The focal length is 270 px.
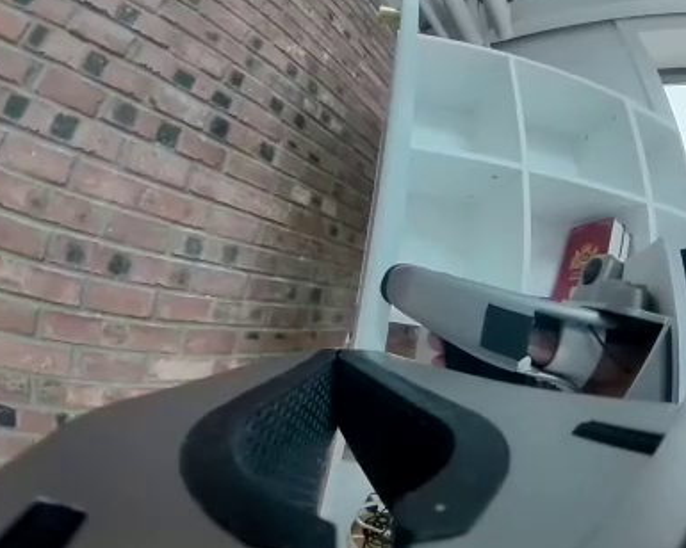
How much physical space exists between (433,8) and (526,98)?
726mm

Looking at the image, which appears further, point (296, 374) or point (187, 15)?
point (187, 15)

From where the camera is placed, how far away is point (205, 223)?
464 mm

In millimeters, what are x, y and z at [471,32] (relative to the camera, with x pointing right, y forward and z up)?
(613, 849, 1083)

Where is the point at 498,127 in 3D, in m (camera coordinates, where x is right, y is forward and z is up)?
(0.391, 0.541, 0.348)

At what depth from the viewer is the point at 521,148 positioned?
0.449 metres

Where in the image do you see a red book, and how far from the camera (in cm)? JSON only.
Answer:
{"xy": [587, 251], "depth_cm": 56.0}

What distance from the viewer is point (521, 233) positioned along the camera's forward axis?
1.494 ft

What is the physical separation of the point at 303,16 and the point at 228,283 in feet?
2.415

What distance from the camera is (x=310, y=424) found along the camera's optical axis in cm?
9.6

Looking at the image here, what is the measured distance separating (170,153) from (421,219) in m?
0.595

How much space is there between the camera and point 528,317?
0.337 ft

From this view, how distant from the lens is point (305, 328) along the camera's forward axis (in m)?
0.699

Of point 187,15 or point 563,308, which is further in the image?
point 187,15

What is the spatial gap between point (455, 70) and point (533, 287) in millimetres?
634

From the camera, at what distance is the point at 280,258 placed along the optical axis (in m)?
0.608

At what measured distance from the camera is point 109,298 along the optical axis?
358 millimetres

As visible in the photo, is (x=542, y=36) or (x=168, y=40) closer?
(x=168, y=40)
